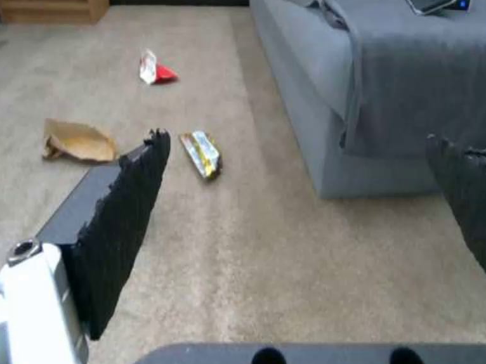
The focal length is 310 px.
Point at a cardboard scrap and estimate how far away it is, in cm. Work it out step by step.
Location: (78, 141)
Opposite edges: (44, 138), (114, 143)
Span in the image = √((114 − 44)² + (143 − 138)²) = 70 px
Physical span ≈ 16.1 cm
Distance from the camera = focal length × physical span / span in the image = 310 × 16.1 / 70 = 71.3 cm
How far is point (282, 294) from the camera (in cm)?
53.8
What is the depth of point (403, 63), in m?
0.534
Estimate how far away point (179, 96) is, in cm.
104.3
